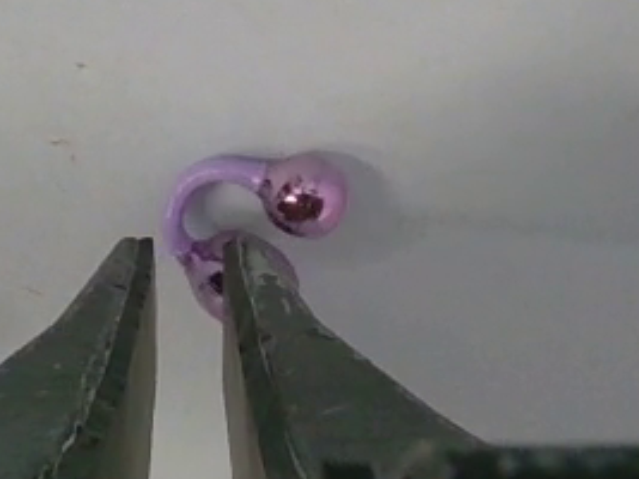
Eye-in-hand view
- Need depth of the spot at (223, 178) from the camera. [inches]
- Close to 6.2 inches.
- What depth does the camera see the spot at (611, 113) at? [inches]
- Its depth is about 6.5 inches.
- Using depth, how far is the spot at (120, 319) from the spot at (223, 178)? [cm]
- That's roughly 5.6 centimetres.
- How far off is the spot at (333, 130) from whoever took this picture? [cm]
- Somewhere near 15.8 centimetres.
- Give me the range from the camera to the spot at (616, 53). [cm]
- It's about 15.9 centimetres away.
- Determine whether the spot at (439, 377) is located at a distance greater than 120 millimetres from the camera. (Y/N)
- Y.
